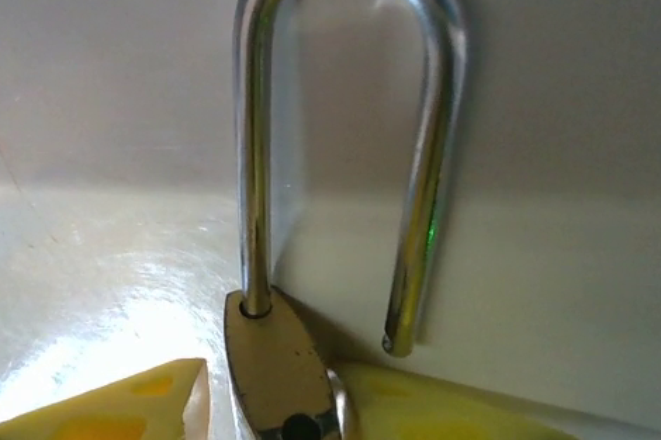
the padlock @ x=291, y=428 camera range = 7.6 cm
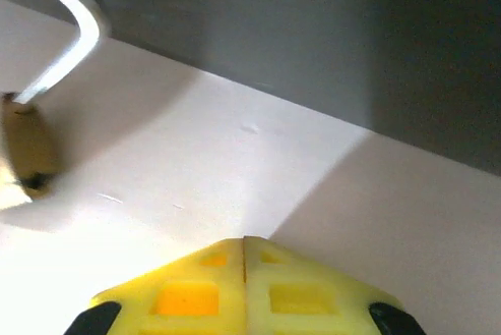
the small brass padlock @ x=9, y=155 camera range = 10.7 cm
